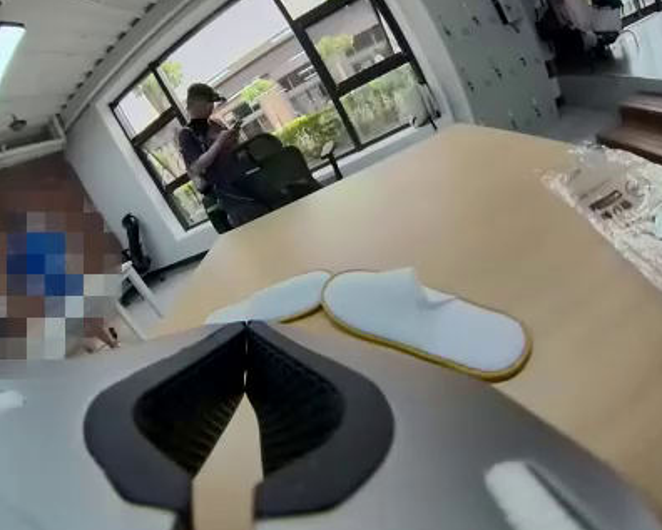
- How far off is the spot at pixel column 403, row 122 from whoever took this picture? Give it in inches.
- 98.2 in
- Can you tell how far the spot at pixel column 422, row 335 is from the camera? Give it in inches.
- 11.2 in
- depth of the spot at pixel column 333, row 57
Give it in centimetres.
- 204.7 cm
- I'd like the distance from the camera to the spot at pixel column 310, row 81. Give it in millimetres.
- 2171 mm
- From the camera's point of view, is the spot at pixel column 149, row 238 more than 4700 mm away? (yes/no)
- No
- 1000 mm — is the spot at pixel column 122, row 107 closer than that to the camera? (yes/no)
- No
